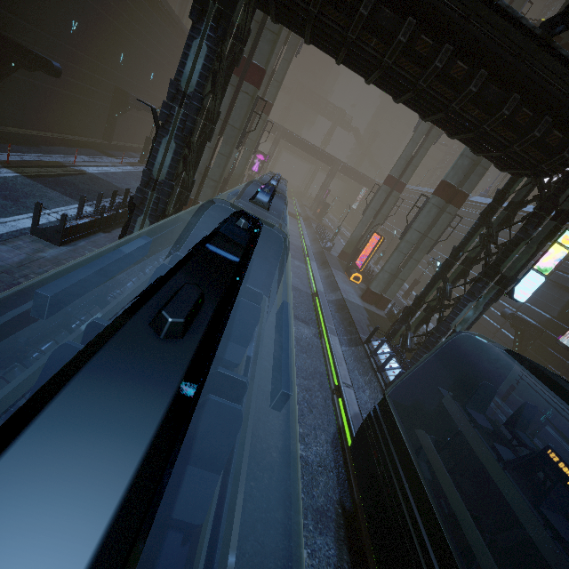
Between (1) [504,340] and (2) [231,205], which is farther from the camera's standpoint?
(1) [504,340]

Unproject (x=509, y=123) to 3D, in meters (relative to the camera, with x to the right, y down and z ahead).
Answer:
(7.44, -5.33, 9.39)

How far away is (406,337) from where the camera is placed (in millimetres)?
14523

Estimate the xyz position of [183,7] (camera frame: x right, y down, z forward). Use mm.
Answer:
(-13401, -36778, 37781)

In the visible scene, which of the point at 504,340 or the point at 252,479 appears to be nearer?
the point at 252,479

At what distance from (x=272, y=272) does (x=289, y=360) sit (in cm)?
435

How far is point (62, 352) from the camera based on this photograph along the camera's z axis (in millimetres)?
2246

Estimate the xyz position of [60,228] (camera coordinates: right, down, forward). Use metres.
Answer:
(-7.83, -1.97, 9.92)

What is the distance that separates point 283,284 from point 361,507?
1435 centimetres

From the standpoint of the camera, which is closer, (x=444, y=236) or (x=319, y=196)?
(x=444, y=236)

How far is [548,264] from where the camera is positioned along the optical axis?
1152 cm

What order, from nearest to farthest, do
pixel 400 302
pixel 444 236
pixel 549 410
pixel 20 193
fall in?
1. pixel 20 193
2. pixel 549 410
3. pixel 400 302
4. pixel 444 236

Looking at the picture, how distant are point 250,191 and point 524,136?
10.9 m

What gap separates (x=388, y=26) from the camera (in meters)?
8.25

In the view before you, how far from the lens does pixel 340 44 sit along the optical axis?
9.32 metres

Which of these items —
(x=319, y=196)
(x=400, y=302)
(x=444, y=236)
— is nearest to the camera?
(x=400, y=302)

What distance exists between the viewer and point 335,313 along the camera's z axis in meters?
19.8

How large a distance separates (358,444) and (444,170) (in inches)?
3067

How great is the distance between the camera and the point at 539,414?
50.8 feet

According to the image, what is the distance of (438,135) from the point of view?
27875 mm

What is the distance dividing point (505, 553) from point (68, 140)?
31.5 m

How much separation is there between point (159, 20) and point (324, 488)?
38697mm

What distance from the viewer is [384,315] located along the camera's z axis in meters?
22.4
